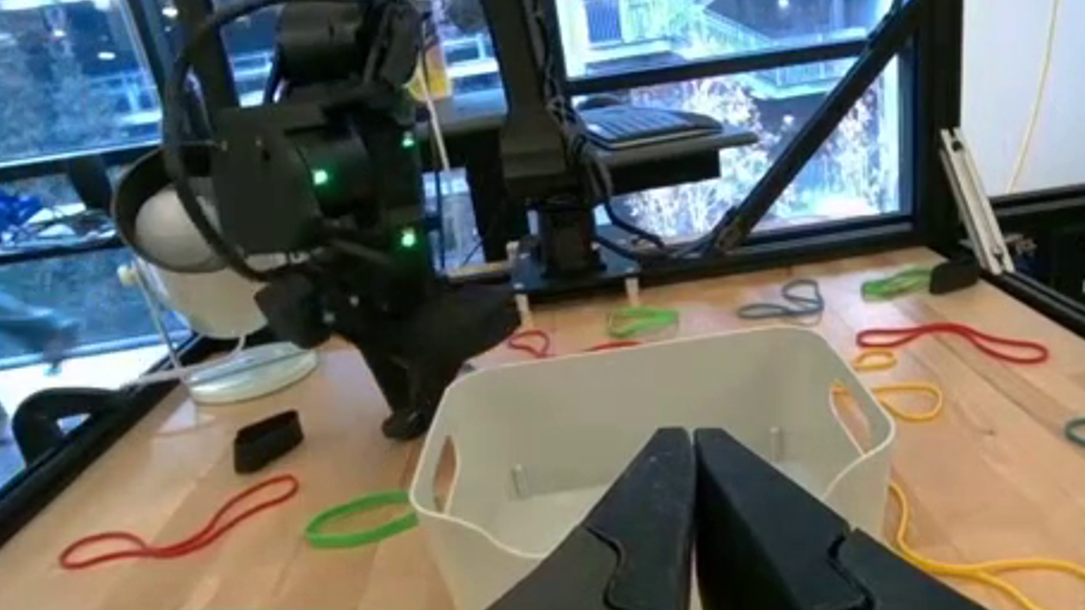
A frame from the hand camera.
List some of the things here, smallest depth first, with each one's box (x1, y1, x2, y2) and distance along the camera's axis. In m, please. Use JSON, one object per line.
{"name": "black plastic part", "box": [234, 411, 304, 474], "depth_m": 0.516}
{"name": "red rope", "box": [856, 323, 1049, 364], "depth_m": 0.535}
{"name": "black plastic part", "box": [12, 388, 127, 466], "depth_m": 0.563}
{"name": "black plastic part", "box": [930, 258, 980, 297], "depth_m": 0.655}
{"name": "blue rope", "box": [736, 277, 827, 321], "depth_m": 0.676}
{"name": "green rope", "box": [860, 268, 932, 301], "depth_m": 0.679}
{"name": "green rope", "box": [607, 306, 681, 340], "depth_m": 0.681}

